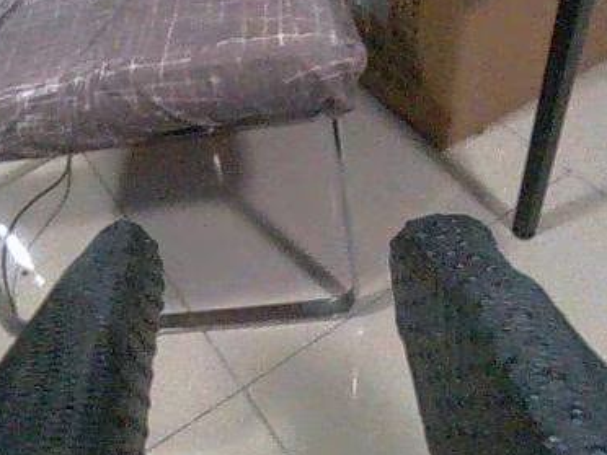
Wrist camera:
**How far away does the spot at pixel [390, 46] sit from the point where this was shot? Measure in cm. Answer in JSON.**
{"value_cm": 94.5}

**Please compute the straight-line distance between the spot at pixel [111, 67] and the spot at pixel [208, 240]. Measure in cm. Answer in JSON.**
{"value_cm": 41.0}

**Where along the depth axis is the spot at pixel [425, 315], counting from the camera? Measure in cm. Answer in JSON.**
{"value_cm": 9.3}

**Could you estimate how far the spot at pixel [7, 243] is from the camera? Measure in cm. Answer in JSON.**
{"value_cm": 94.0}

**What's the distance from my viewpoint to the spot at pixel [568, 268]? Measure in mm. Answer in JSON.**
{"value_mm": 856}

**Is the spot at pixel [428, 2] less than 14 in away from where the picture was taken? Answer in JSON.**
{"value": false}

